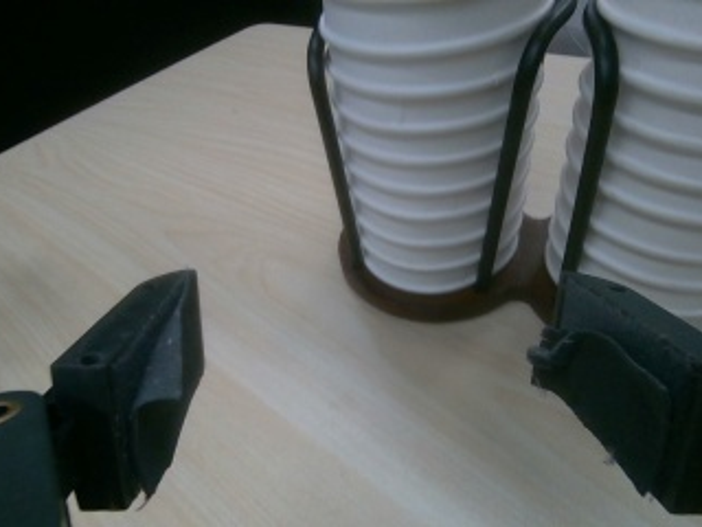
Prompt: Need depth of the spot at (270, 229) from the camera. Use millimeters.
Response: 320 mm from the camera.

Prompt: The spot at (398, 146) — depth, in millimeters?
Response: Estimated at 186 mm.

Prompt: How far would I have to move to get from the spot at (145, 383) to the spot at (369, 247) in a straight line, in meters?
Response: About 0.178 m.

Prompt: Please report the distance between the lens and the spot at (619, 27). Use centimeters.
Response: I'd say 14.5 cm.

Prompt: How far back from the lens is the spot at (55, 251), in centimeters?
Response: About 34.1 cm.

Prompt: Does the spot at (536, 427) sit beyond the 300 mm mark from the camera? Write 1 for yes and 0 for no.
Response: 0

